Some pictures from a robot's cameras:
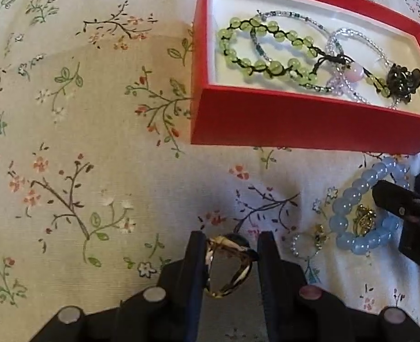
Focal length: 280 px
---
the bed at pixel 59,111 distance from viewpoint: 15.2cm
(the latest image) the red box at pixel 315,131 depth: 14.3cm
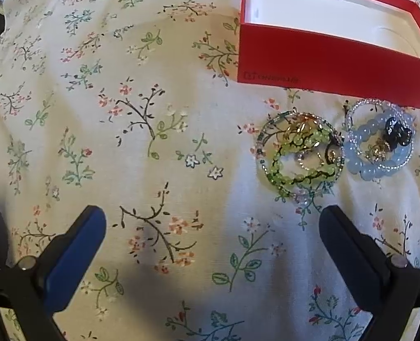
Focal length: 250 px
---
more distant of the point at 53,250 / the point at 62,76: the point at 62,76
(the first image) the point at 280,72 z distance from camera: 12.7cm
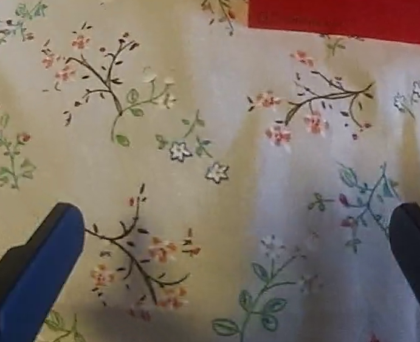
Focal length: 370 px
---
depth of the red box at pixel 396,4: 14.1cm
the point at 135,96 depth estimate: 17.0cm
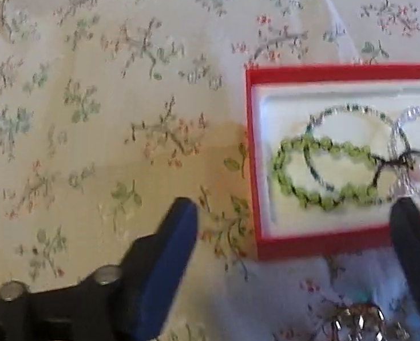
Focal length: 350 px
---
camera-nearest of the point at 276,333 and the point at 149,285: the point at 149,285
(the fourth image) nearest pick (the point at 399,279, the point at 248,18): the point at 399,279
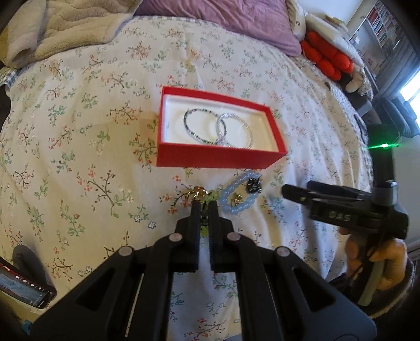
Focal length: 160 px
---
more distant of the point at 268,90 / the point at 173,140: the point at 268,90
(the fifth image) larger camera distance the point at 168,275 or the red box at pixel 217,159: the red box at pixel 217,159
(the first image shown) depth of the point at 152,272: 13.3cm
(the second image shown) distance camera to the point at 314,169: 15.9cm
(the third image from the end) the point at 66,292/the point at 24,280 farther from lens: the point at 66,292
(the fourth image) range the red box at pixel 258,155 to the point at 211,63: 10.6cm
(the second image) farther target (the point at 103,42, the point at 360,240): the point at 103,42
